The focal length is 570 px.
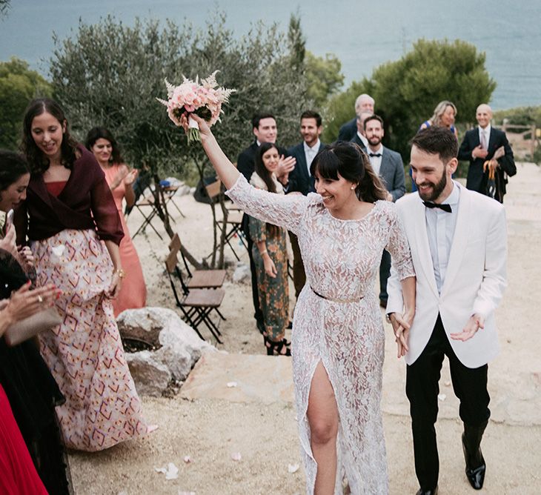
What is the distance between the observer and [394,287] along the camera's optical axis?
3.02m

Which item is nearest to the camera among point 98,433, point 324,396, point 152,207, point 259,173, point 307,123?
point 324,396

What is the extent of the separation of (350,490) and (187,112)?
219 centimetres

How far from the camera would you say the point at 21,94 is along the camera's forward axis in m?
10.0

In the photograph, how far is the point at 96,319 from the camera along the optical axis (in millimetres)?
3535

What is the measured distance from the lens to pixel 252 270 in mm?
6188

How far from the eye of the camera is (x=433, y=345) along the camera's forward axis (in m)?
2.93

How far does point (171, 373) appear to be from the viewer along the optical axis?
4.72m

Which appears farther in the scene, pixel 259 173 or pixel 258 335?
pixel 258 335

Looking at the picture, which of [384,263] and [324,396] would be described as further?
[384,263]

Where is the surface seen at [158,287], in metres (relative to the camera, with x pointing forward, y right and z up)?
(8.46, -1.66, -0.60)

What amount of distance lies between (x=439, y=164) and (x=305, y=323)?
3.35 ft

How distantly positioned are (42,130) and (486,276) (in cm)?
255

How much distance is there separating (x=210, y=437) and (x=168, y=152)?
170 inches

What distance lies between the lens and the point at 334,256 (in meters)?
2.77

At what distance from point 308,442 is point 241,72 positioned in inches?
231

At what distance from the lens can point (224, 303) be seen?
25.5ft

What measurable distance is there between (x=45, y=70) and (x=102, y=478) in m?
6.06

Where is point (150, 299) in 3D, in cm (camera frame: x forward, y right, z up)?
(800, -169, -73)

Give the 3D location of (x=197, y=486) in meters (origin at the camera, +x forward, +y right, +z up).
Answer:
(3.42, -0.44, -1.43)

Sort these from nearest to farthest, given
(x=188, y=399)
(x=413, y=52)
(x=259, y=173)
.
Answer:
(x=188, y=399) → (x=259, y=173) → (x=413, y=52)

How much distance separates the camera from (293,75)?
8688mm

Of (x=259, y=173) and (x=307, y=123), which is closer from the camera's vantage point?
(x=259, y=173)
